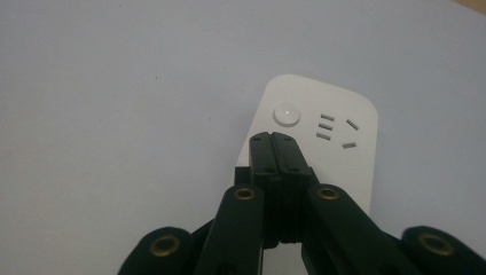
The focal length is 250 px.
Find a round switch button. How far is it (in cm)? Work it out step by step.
Position in the image: (285, 111)
Edge pixels: (277, 105), (294, 123)
Span in the image = sqrt((294 - 277)**2 + (123 - 105)**2) = 25 px
True span ~ 1.3 cm
Depth = focal length * true span / span in the image = 250 * 1.3 / 25 = 13.0 cm
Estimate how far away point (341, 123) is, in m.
0.136
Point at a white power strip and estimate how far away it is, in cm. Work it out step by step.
Position in the image: (310, 110)
Edge pixels: (256, 114), (373, 157)
Span in the image = sqrt((373 - 256)**2 + (157 - 114)**2) = 125 px
True span ~ 6.5 cm
Depth = focal length * true span / span in the image = 250 * 6.5 / 125 = 13.0 cm
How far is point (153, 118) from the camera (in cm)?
16.4
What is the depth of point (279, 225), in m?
0.078
